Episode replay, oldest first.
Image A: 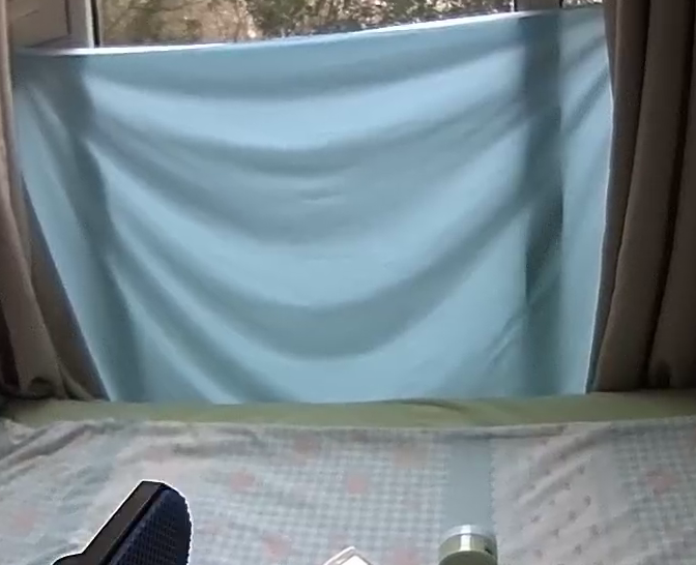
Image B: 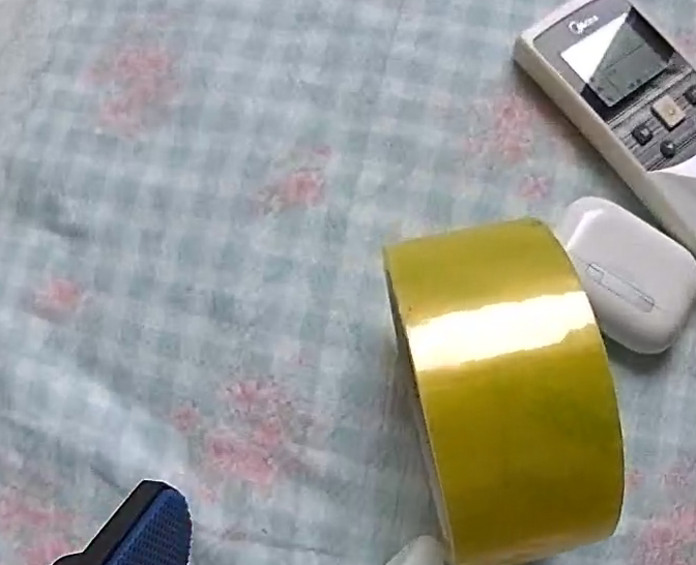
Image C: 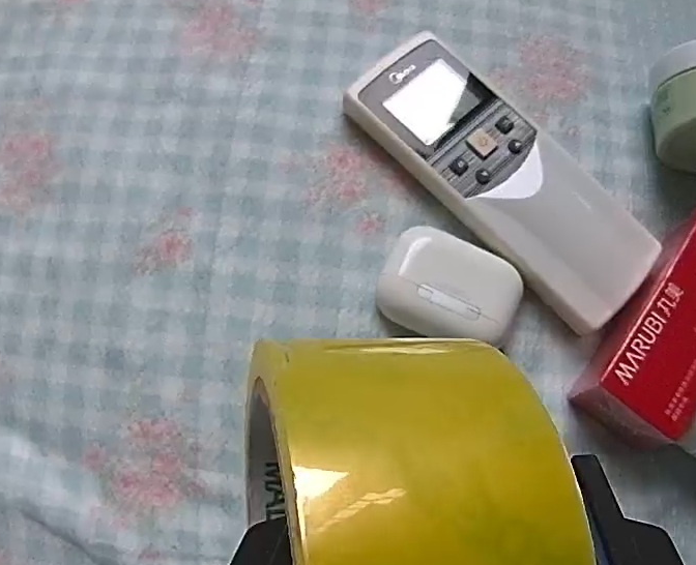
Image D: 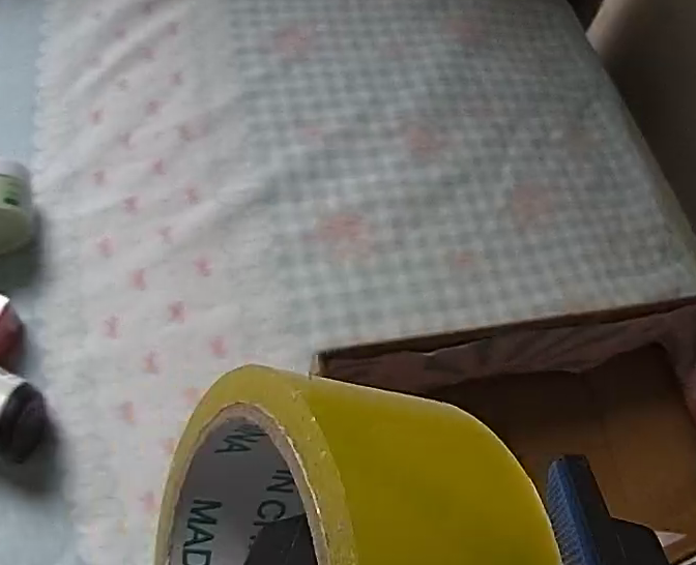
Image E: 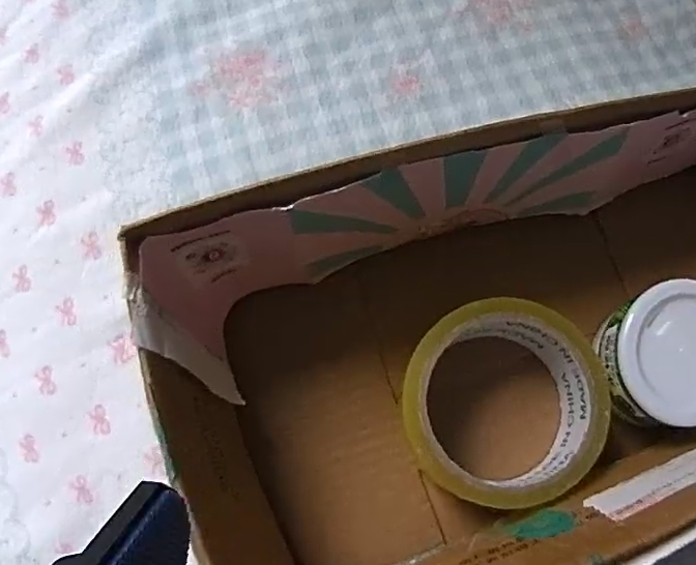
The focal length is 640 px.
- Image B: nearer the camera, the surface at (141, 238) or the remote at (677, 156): The remote at (677, 156)
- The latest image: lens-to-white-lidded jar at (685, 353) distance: 260mm
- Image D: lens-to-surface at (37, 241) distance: 441mm
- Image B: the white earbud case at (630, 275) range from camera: 203mm
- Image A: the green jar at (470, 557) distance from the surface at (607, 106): 804mm
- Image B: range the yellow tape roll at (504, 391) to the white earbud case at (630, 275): 100mm
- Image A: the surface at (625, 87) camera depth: 852mm
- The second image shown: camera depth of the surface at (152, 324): 235mm
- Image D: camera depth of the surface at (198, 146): 499mm
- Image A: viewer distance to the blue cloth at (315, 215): 1213mm
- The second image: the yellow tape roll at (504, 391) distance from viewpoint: 131mm
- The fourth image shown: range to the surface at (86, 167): 473mm
